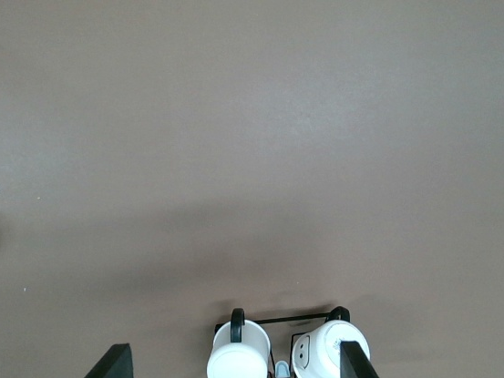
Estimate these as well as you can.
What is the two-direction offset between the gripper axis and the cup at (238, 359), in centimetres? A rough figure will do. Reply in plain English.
The sideways and vertical offset from the gripper's axis to the cup at (238, 359) is 2 centimetres left and 17 centimetres down.

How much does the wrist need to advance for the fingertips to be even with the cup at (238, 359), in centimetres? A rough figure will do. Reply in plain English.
The axial distance from the jaws to the cup at (238, 359) is 31 centimetres.

